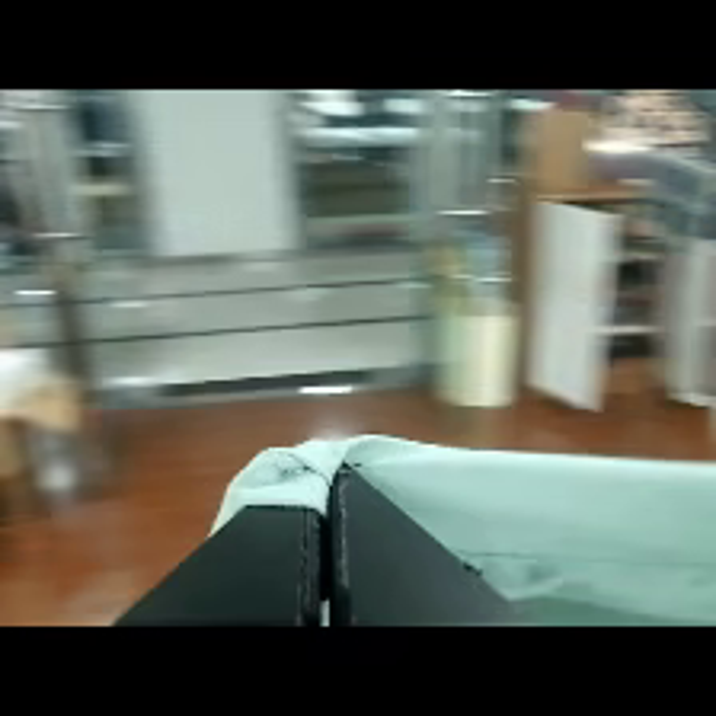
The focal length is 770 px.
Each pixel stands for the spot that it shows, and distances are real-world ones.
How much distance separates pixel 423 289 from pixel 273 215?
1.680 feet

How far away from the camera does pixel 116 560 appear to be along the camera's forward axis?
1729mm

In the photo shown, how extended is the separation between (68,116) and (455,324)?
4.012ft

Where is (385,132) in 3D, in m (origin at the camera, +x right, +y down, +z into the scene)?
(0.149, -0.685, 2.210)

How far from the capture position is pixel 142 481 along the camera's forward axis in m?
2.028

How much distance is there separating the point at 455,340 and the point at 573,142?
0.655 metres

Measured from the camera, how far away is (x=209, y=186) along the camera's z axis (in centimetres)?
225.4

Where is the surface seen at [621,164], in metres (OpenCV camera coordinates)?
(0.807, -0.577, 2.148)

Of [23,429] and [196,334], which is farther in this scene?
[196,334]

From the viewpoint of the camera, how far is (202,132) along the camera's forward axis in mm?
2183

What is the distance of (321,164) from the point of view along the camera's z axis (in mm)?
2250

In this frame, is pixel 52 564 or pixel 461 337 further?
pixel 461 337

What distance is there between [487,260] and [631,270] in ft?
1.374

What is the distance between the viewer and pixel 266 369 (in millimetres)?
2527

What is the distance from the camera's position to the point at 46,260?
2041 millimetres

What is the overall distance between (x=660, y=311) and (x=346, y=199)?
0.979 m

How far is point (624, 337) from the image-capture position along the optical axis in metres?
2.344

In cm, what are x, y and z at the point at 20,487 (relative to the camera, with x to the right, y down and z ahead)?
(-77.7, 29.2, 190.8)

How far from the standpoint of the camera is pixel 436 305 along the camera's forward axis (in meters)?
2.361

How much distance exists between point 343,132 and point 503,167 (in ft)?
1.535

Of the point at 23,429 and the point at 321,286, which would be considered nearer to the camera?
the point at 23,429
